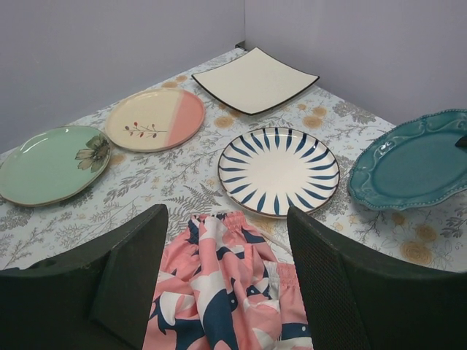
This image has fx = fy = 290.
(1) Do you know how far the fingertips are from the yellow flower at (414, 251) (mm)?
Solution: The gap is 367 mm.
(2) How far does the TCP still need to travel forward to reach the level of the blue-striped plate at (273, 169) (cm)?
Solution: I'd say 24.6 cm.
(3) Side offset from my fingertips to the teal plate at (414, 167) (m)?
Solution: From here, 0.271 m to the right.
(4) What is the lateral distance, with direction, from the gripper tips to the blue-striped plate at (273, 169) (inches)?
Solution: Roughly 3.1 in to the right for the blue-striped plate at (273, 169).
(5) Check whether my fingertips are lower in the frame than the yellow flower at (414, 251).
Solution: No.
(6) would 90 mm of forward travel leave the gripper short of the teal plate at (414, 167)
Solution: yes
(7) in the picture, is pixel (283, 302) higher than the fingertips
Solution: No.
